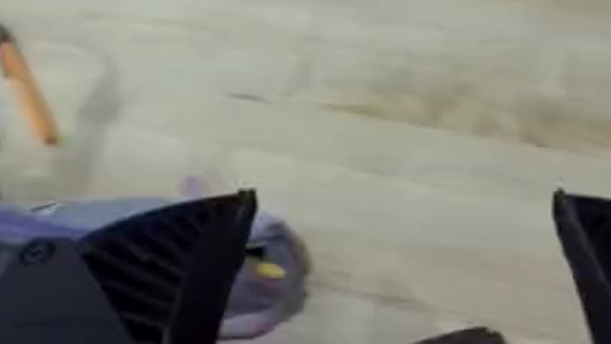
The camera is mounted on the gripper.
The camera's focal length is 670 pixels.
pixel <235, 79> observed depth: 545 mm
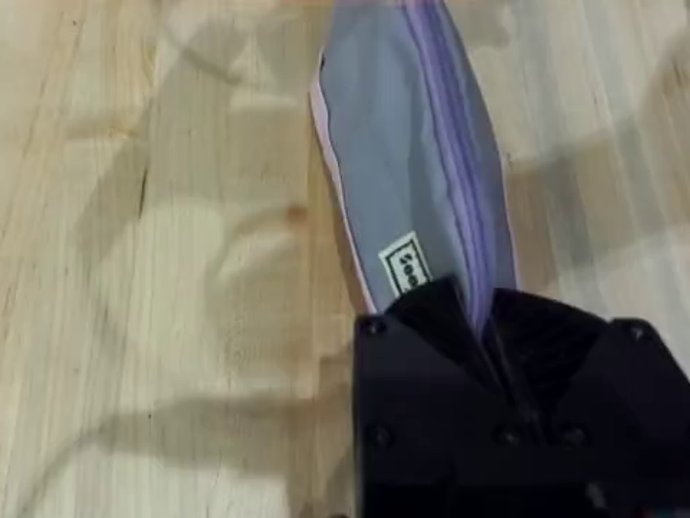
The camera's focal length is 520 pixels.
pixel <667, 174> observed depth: 319 mm
